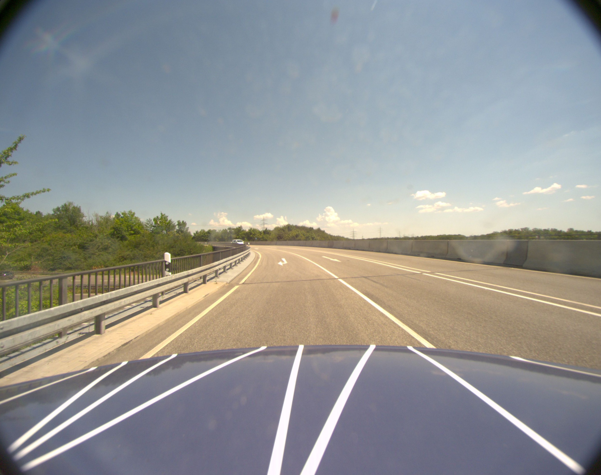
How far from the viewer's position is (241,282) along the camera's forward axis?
8.93 meters

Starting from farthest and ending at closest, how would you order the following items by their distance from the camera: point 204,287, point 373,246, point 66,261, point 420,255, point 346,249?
point 66,261
point 346,249
point 373,246
point 420,255
point 204,287

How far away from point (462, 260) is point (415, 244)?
451cm

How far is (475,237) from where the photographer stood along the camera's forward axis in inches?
580

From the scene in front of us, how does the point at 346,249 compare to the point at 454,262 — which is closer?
the point at 454,262

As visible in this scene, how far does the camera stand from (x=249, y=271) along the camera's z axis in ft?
39.6

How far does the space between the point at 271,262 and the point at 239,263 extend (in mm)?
2651

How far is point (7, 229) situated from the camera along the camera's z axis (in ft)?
22.5

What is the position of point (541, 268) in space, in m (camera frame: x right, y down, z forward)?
(9.44, 1.12, 8.30)

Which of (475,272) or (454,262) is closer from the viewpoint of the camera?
(475,272)

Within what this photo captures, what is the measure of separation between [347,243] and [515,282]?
22.4 metres

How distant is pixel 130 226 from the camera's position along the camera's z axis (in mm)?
62587

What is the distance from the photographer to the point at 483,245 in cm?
1097

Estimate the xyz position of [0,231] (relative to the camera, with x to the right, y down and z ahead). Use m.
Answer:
(-9.71, -0.27, 6.80)

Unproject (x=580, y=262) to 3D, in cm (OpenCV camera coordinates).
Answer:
(962, 78, 728)

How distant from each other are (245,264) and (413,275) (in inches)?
407

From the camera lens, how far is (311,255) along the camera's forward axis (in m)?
20.8

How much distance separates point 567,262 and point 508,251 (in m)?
2.11

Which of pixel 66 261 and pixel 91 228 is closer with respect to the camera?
pixel 66 261

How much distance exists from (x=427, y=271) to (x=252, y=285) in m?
7.79

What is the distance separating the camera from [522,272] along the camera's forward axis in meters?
8.47

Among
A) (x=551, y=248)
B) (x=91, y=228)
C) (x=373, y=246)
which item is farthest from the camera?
(x=91, y=228)

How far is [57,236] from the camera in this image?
57553 mm
